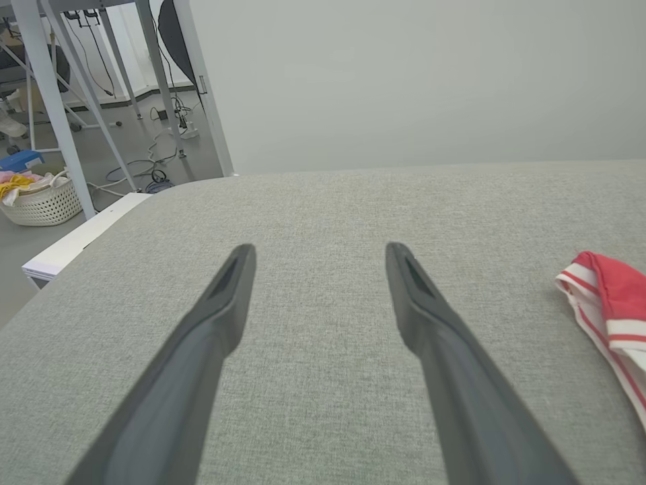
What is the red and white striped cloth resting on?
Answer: It is resting on the grey fabric-covered surface.
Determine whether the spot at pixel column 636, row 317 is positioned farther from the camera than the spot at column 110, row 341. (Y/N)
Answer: N
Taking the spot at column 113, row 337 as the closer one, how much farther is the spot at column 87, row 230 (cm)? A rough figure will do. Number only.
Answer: 53
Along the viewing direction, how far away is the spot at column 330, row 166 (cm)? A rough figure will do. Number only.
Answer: 71
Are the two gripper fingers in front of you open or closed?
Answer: open
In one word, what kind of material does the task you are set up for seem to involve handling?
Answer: Fabric
